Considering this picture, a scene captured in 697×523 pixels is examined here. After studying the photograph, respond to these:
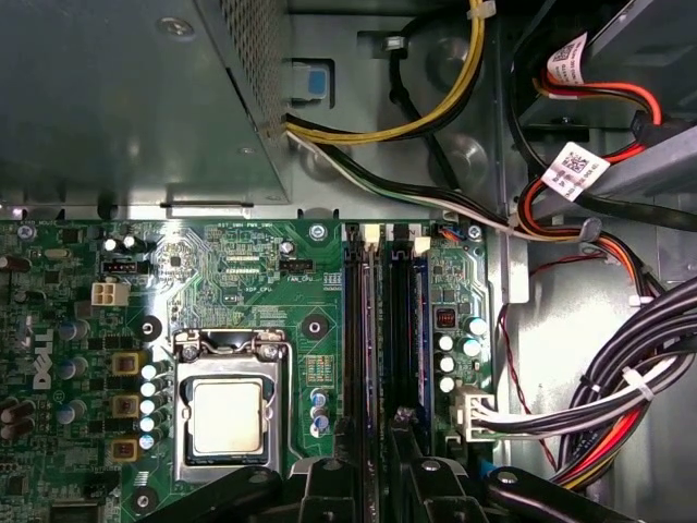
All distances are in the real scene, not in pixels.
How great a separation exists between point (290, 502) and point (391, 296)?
0.104 meters

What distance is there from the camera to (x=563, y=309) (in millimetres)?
219

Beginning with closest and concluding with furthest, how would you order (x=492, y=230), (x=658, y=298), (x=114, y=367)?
(x=658, y=298) < (x=114, y=367) < (x=492, y=230)

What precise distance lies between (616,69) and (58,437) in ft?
0.903

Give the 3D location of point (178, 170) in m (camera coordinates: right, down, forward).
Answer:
(-0.061, -0.035, 0.154)

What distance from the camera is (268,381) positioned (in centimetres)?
19.1

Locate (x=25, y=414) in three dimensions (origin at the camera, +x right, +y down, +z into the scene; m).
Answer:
(-0.142, 0.065, 0.189)

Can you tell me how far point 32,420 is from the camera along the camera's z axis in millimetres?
190

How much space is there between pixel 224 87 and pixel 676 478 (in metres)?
0.272

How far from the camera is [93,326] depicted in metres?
0.195

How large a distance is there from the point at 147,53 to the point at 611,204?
137mm

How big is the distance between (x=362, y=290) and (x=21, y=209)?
16.8 centimetres

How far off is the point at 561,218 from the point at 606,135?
59 mm

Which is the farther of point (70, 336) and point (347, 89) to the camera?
point (347, 89)

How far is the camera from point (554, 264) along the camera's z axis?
0.712 ft

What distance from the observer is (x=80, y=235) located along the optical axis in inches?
7.76

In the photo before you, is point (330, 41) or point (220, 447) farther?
point (330, 41)

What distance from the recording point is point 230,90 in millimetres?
96

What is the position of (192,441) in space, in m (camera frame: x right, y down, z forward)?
(-0.068, 0.076, 0.188)

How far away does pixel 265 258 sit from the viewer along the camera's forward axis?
20.0 centimetres

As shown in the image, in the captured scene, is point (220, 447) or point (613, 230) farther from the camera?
point (613, 230)

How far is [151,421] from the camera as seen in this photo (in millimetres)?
185

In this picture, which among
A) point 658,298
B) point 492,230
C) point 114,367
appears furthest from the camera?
point 492,230
